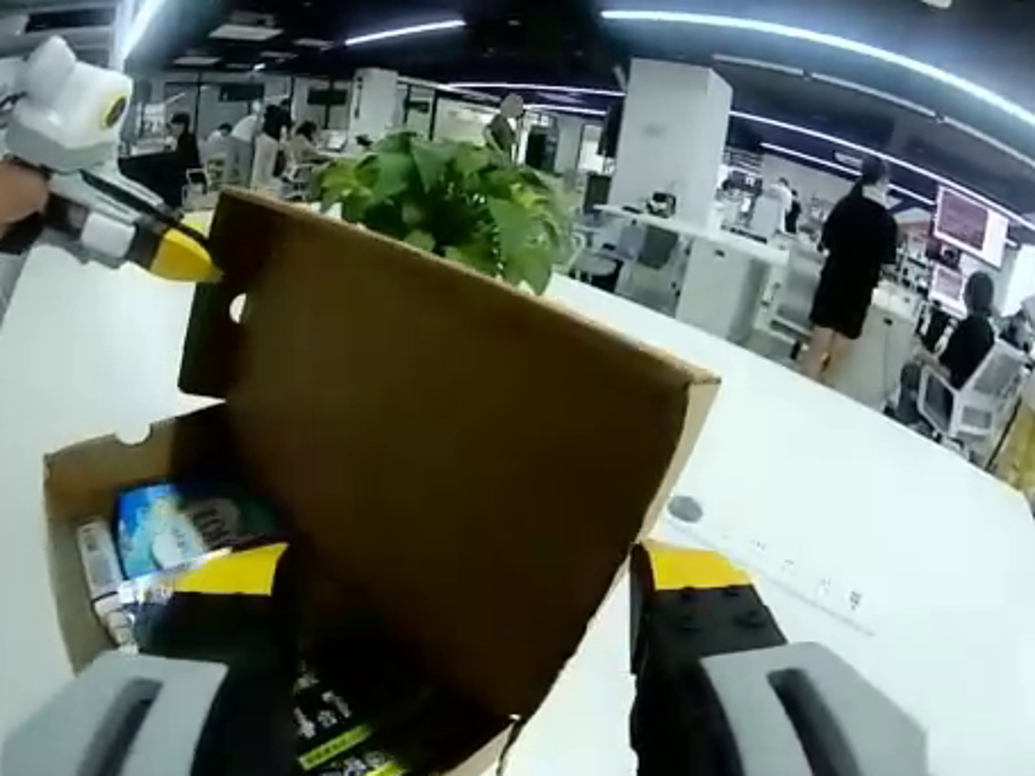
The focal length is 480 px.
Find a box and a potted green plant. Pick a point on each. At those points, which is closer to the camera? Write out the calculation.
Box: pixel (378, 413), depth ≈ 19.7 cm
Potted green plant: pixel (453, 201), depth ≈ 59.2 cm
Depths: 19.7 < 59.2
Answer: box
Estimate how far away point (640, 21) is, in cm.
371.3
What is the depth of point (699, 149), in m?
4.56
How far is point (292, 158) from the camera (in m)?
5.20
